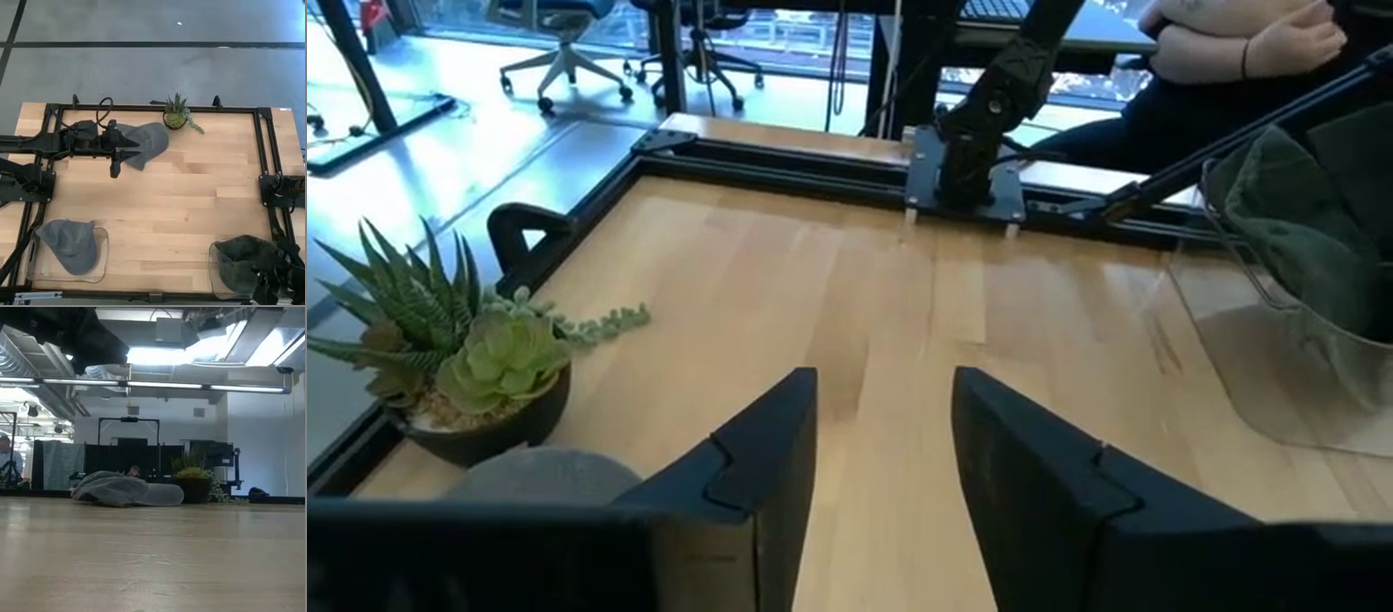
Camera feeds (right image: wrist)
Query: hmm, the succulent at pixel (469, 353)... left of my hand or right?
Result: The succulent at pixel (469, 353)? left.
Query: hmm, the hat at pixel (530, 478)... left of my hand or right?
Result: The hat at pixel (530, 478)? left.
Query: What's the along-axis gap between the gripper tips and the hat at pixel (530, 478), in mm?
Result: About 162 mm along the axis.
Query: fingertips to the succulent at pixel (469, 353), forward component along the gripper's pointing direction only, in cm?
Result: Roughly 20.2 cm ahead of the tips.
